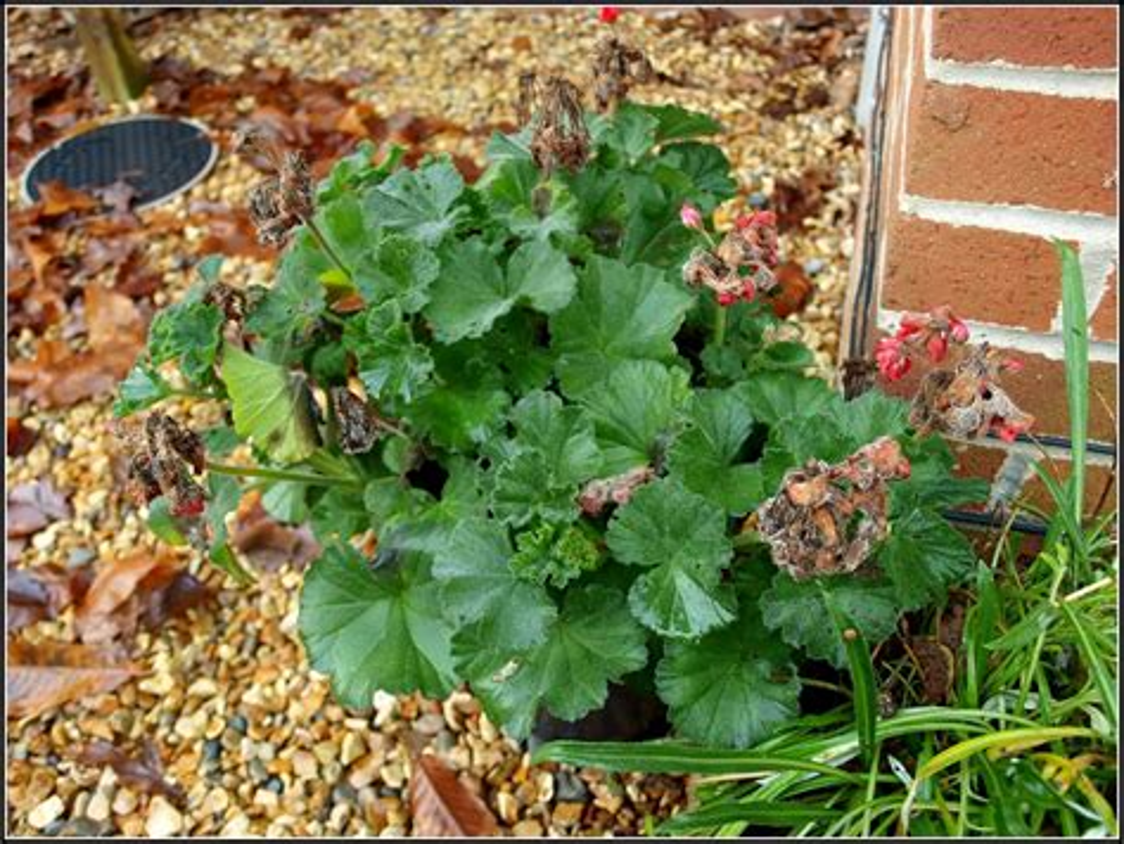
The potted geranium plant at pixel 551,430 — depth?
0.971 m
Could you check which is nearer to the camera, the green grass blade at pixel 677,759 or the single red brick at pixel 1042,394?
the green grass blade
Looking at this photo, is the green geranium leaf at pixel 560,662 farther from the camera than the withered bloom at pixel 833,510? Return a boolean.
true
Work out how far the potted geranium plant at pixel 551,430 is from the green grass blade at pixel 677,759.
0.181 m
I want to know how far the spot at 487,674 is from the camera.
0.989 m
Find the depth of the spot at 91,354.
1.575 m
Give me the direct distance from the green geranium leaf at pixel 560,662 to the single red brick at pixel 1042,394.
0.344 m
